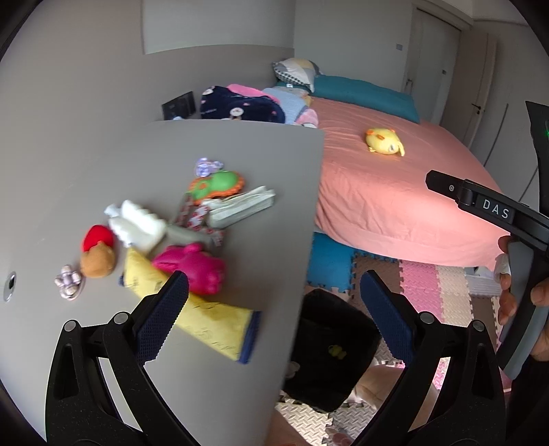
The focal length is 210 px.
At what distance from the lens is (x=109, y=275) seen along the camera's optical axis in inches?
6.92

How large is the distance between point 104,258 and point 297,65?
199.4 centimetres

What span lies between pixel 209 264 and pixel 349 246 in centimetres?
107.9

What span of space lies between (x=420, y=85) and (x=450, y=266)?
12.042 ft

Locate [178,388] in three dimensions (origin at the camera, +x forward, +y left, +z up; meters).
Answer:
(0.114, 0.077, -0.134)

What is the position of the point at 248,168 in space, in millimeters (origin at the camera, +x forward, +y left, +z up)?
(317, 42, 78)

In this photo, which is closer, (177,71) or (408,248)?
(177,71)

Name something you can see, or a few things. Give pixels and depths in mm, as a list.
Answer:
- yellow wrapper [202, 309]: 141 mm
- bin [329, 350]: 714 mm
- desk [103, 165]: 342 mm

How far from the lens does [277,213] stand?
0.251 metres

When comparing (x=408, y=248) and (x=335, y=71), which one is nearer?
(x=408, y=248)

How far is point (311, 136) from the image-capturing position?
40.8 centimetres

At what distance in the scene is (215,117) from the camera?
0.632 metres

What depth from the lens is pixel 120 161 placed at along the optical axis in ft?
1.142

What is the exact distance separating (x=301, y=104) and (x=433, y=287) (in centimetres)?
128.0

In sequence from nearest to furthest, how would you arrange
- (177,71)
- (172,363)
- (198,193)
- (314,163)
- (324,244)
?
(172,363)
(198,193)
(314,163)
(177,71)
(324,244)

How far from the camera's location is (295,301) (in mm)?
176

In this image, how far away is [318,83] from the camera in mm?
1593

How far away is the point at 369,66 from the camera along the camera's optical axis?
207.2cm
